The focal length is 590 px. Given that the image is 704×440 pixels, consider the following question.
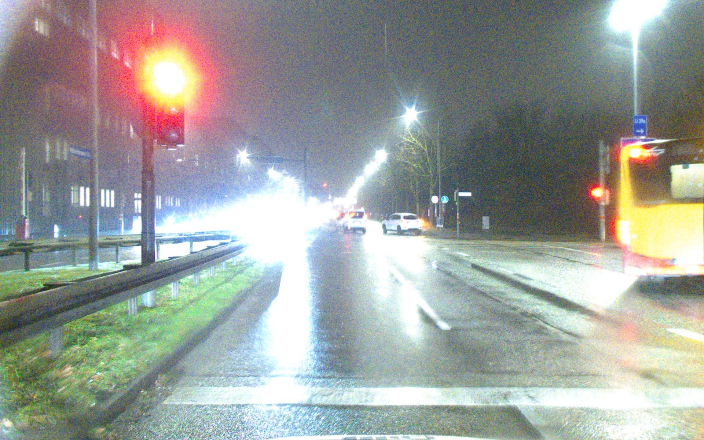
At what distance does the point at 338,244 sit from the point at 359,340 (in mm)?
34776

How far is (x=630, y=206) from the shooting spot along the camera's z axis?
12315 mm

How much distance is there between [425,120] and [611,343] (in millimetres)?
51682

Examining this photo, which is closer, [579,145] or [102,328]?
[102,328]

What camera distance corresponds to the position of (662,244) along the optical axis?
12019 millimetres

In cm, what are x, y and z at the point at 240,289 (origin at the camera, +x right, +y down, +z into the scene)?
(-215, 127, 1082)

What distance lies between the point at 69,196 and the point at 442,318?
50763mm

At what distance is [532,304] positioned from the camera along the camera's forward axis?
415 inches

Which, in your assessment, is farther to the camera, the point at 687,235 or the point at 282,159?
the point at 282,159

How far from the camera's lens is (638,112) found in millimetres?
26078

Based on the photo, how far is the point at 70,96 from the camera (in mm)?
56803

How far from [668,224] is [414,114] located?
139ft

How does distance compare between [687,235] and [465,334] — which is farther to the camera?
[687,235]

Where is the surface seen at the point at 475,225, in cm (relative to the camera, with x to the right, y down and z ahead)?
(1222, 90, 6178)

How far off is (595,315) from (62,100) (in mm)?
58264

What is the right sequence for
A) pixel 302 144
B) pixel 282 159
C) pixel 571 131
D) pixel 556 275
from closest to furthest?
pixel 556 275, pixel 302 144, pixel 282 159, pixel 571 131

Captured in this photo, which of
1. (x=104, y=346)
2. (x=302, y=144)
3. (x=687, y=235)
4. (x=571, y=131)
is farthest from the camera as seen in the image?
(x=571, y=131)

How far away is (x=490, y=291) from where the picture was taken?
12197 millimetres

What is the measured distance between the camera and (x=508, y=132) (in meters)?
69.3

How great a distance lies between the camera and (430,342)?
7.30m

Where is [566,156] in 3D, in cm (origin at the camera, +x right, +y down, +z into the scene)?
(1932, -527, 5486)

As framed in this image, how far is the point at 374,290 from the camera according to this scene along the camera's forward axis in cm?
1231

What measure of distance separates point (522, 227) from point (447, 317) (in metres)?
46.4
